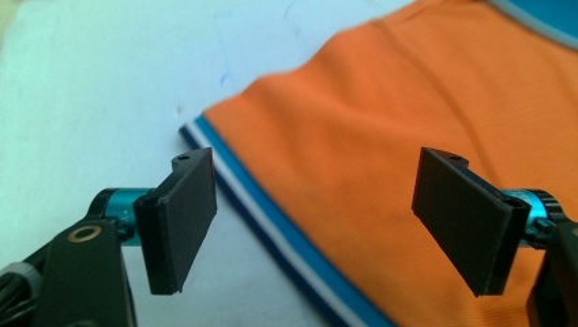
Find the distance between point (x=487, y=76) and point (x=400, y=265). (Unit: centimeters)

The distance is about 14.7 cm.

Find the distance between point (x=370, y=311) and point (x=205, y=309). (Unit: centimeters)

The distance is about 6.2 cm.

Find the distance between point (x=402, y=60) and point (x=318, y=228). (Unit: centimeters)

The distance is about 13.2 cm.

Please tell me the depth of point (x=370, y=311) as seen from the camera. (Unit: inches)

I'd say 4.3 in.

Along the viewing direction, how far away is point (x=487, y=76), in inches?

That's 7.5 in.

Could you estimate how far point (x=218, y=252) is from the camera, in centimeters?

12.3 cm or so.

